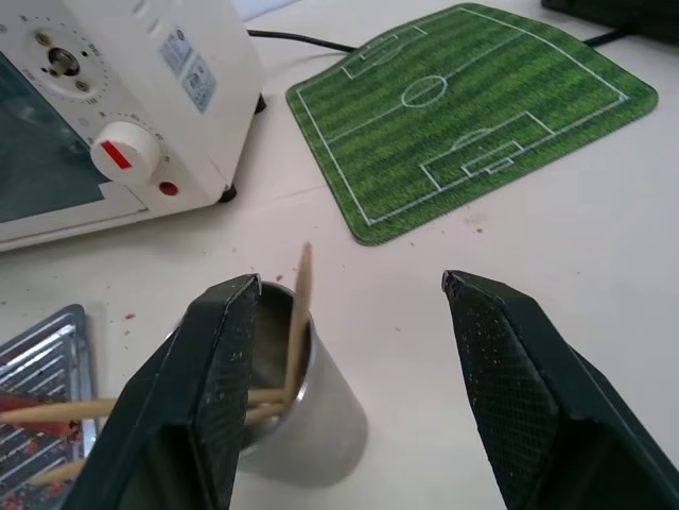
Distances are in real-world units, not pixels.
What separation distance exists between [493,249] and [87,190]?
28.1 cm

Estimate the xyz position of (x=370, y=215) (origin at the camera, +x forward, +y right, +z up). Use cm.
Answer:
(27.4, 2.6, 2.7)

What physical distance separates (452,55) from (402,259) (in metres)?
0.20

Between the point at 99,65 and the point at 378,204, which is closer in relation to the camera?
the point at 99,65

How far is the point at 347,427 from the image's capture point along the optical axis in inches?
6.70

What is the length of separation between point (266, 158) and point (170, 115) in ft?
0.37

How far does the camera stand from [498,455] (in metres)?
0.07

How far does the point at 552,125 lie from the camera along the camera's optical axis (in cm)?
26.2

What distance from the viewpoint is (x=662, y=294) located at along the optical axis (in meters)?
0.18

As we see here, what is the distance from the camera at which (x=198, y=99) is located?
11.21 inches

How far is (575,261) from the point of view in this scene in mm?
208

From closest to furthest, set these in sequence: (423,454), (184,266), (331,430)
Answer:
1. (331,430)
2. (423,454)
3. (184,266)

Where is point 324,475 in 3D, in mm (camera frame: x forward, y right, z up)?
(176, -3, -93)

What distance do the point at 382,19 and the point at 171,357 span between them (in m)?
0.46

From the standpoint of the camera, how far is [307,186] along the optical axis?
0.33m

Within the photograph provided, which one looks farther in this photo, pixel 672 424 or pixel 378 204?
pixel 378 204

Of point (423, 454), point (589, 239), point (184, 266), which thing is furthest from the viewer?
point (184, 266)

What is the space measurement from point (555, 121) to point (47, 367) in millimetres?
376

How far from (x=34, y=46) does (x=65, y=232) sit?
16.0cm

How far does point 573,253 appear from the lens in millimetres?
211

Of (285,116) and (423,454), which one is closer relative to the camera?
(423,454)

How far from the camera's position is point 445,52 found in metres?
0.35

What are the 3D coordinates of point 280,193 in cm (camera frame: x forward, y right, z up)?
(33.0, -3.9, 4.9)
